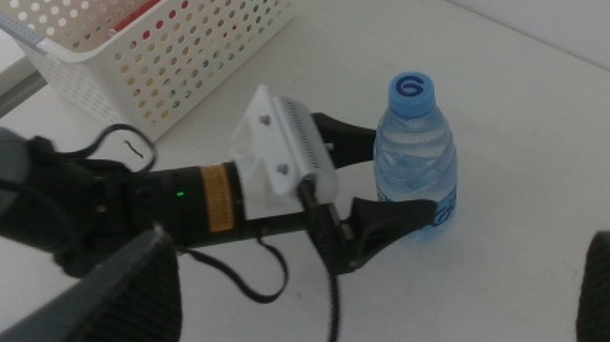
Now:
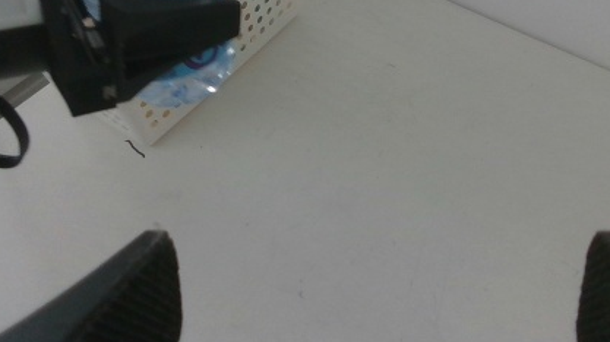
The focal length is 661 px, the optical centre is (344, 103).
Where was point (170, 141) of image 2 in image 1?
[168, 141]
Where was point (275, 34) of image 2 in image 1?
[274, 34]
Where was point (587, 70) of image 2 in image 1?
[586, 70]
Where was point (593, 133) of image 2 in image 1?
[592, 133]
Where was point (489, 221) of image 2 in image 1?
[488, 221]
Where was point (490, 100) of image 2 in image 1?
[489, 99]
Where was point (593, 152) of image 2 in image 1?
[592, 152]
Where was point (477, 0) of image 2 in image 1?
[476, 0]
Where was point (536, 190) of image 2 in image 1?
[535, 190]
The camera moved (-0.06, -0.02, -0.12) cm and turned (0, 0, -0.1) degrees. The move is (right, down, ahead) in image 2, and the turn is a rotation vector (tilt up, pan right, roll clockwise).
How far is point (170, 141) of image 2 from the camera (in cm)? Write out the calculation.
In image 1: (168, 141)
Lens distortion: small
With the camera's turn undone = (168, 141) rotated by (0, 0, 0.1) degrees = (168, 141)
Parallax in x = 168 − 170 = -2 px, too small to triangulate
Depth by eye ≈ 64.9 cm
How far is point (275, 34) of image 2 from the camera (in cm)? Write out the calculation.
In image 1: (274, 34)
Lens distortion: small
With the camera's turn undone = (274, 34) rotated by (0, 0, 0.1) degrees = (274, 34)
Parallax in x = 274 − 275 = -1 px, too small to triangulate
Depth by eye ≈ 72.7 cm
